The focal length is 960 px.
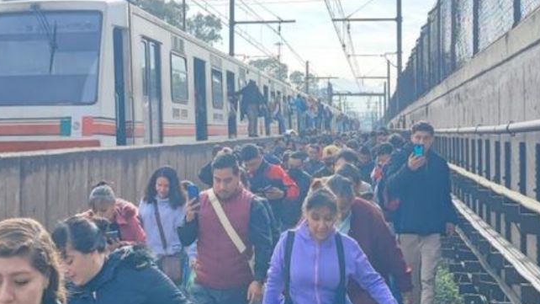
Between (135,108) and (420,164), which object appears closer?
(420,164)

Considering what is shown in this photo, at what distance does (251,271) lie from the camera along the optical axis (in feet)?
23.1

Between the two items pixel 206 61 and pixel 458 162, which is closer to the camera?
pixel 458 162

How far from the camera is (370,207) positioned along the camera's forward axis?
6567 mm

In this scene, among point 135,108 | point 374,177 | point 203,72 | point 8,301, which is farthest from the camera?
point 203,72

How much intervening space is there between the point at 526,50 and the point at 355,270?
11.3ft

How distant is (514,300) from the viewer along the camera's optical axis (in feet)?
25.5

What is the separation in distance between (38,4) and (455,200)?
259 inches

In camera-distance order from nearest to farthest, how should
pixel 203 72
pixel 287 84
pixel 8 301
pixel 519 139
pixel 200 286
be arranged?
pixel 8 301
pixel 200 286
pixel 519 139
pixel 203 72
pixel 287 84

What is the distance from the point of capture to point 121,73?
544 inches

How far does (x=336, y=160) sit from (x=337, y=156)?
3.0 inches

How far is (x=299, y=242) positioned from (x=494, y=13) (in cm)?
707

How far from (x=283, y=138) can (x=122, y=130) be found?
3.48m

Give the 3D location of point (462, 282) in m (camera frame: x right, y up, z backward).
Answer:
(2.26, -1.53, -11.41)

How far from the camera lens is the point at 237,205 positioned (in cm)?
687

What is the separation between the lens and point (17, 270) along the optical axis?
2.88 metres

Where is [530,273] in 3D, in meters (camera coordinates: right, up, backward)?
(1.77, -0.82, -6.61)

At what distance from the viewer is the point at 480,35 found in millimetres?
13472

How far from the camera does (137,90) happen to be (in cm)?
1434

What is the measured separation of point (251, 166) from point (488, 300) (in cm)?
266

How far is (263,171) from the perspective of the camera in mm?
9932

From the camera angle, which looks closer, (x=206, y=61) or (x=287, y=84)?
(x=206, y=61)

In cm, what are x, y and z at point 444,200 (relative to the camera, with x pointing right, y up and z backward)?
(167, -46, -924)
